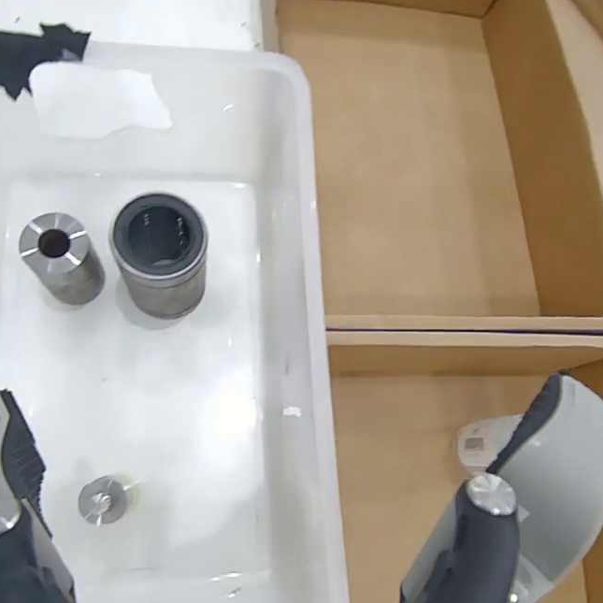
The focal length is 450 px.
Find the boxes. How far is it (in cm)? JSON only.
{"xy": [429, 167], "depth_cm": 34.9}
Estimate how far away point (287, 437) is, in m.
0.252
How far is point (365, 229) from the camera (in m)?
0.331
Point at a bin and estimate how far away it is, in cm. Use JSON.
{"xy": [307, 195], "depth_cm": 22.3}
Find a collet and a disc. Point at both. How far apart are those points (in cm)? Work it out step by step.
Collet: at (57, 259), depth ≈ 24.7 cm
Disc: at (104, 500), depth ≈ 22.9 cm
Difference across the image ≈ 13.2 cm
Depth difference = 24.7 - 22.9 = 1.8 cm
Distance = √(difference across the image² + depth difference²) = √(13.2² + 1.8²) = 13.3 cm
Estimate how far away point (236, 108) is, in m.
0.264
